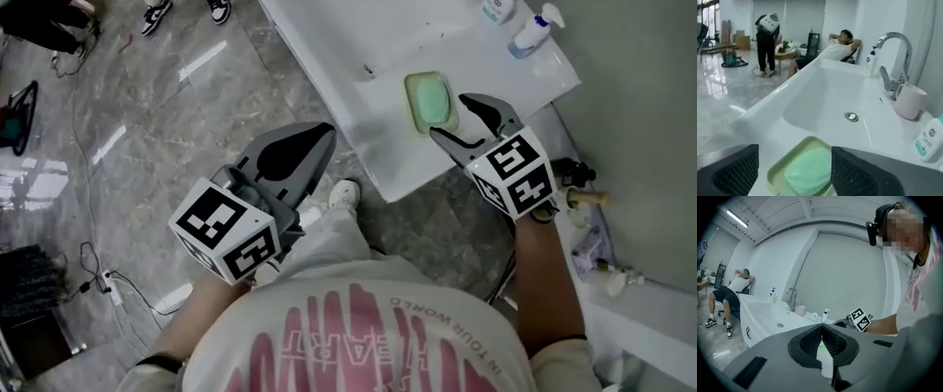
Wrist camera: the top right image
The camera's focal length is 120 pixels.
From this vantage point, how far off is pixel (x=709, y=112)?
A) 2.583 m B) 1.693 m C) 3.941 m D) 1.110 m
D) 1.110 m
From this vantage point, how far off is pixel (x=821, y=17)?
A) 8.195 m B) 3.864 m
B) 3.864 m
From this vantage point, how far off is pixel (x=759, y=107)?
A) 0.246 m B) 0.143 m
A) 0.246 m
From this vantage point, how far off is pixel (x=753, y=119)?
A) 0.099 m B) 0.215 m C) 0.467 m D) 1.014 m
B) 0.215 m
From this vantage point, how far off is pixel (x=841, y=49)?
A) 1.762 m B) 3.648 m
A) 1.762 m
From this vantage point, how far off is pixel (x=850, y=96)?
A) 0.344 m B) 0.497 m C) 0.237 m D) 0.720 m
D) 0.720 m
